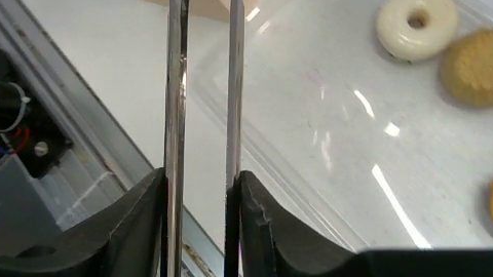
Prompt: Sliding the round tan bun seen at (486, 68) straight sideways out of the frame, which way is the longer trip, right or left?
[A] right
[B] left
Response: B

Prompt: Suppose a robot must pull the round tan bun seen at (486, 68), not push it, so it ends up further off-centre in the image. Which side of the round tan bun seen at (486, 68) should the gripper hold, right or left?
[A] left
[B] right
Response: B

